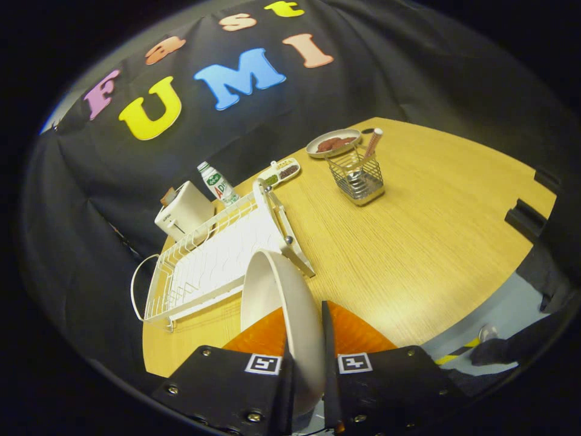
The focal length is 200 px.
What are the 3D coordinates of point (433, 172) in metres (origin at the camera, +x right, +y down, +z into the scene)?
(0.267, -0.105, 0.298)

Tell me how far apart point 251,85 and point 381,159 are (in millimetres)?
695

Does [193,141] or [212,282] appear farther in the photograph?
[193,141]

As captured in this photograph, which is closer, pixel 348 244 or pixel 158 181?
pixel 348 244

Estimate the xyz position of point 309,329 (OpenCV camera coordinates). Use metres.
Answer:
(0.008, 0.067, 0.089)

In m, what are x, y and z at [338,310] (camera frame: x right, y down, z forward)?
(0.031, 0.072, 0.118)

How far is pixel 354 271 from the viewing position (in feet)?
0.78

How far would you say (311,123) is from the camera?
2.714 feet

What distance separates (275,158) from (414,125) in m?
0.62

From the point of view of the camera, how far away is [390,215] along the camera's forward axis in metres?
0.28

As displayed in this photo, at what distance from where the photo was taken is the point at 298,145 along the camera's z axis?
873 millimetres

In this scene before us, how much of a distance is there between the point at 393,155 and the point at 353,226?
26.6cm

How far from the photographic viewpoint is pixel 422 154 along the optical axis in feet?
1.18

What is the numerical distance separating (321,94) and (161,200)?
0.84 m

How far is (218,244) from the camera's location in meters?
0.49

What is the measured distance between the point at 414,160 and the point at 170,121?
0.95 metres

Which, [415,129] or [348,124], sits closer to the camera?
[415,129]

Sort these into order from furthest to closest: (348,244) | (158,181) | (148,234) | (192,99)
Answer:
(148,234) → (158,181) → (192,99) → (348,244)

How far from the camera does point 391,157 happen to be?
0.41 metres

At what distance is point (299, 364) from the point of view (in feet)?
0.23

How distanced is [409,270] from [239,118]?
2.884ft

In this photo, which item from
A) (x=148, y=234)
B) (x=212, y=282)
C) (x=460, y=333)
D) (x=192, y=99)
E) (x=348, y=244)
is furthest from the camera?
(x=148, y=234)

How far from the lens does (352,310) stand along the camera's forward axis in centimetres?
19.4
